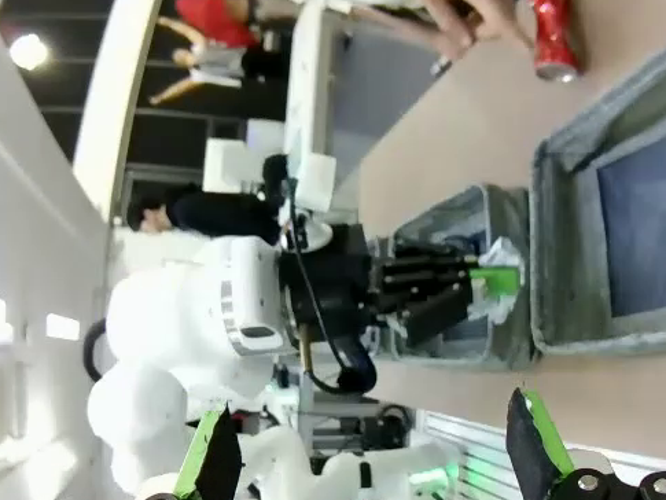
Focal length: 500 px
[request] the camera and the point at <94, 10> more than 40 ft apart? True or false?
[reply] False.
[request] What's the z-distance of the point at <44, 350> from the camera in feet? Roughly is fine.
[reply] 12 ft.
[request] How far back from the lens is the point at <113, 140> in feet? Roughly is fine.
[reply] I'd estimate 18 ft.
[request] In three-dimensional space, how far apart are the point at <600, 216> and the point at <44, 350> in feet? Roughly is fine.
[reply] roughly 14 ft
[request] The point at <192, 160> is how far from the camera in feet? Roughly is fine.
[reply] Roughly 19 ft from the viewpoint.
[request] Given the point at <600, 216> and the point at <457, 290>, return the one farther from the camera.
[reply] The point at <600, 216> is the more distant one.
